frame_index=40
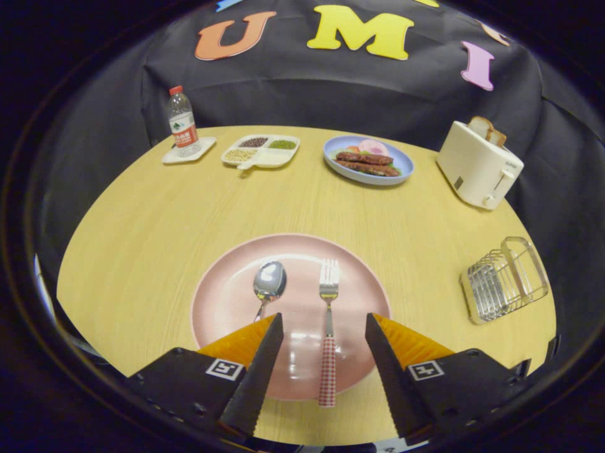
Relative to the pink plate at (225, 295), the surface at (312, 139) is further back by 0.304 m.
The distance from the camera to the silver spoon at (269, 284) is 0.219 m.
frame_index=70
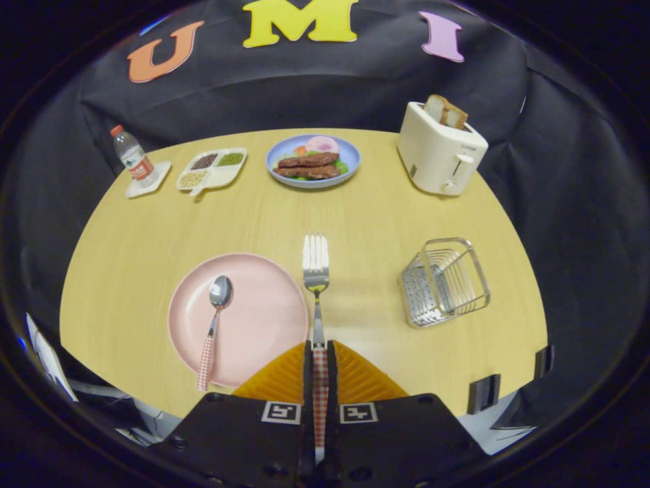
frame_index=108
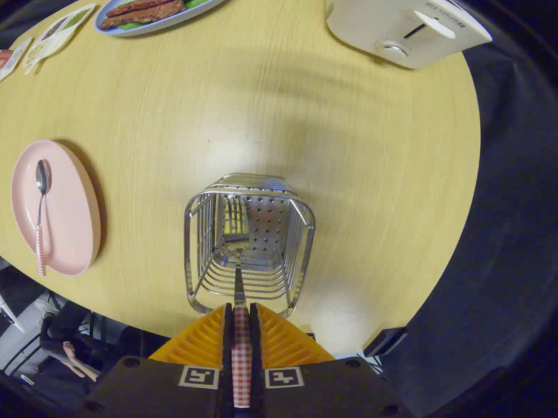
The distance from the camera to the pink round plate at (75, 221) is 0.215 m.
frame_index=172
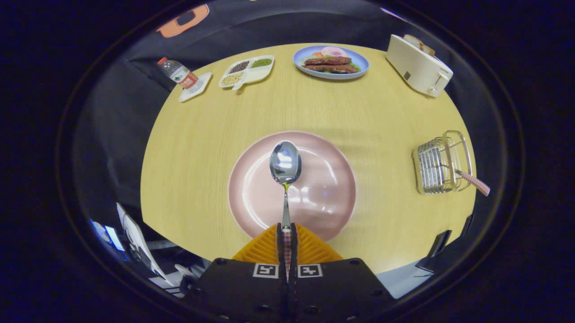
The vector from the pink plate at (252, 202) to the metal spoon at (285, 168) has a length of 0.113 m.
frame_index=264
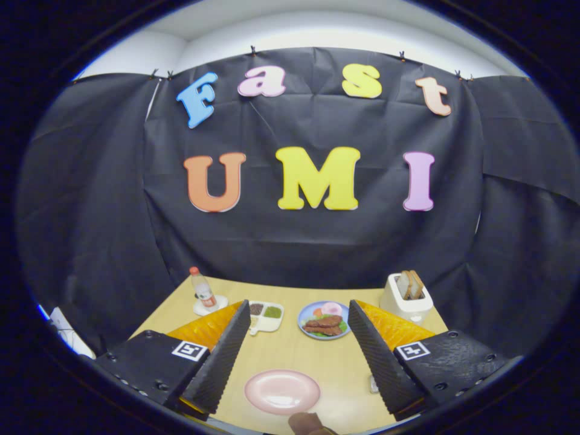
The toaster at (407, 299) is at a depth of 0.493 m.
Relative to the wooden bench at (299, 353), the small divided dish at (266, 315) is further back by 0.165 m.
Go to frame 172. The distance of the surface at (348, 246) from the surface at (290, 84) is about 0.416 m.
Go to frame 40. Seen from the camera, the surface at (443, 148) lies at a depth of 0.422 m.
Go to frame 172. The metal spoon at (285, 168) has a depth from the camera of 0.172 m.
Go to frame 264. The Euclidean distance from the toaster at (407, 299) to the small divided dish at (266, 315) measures 0.497 m.
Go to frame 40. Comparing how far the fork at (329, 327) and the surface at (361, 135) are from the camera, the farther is the surface at (361, 135).
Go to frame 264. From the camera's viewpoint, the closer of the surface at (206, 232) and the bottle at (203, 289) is the bottle at (203, 289).
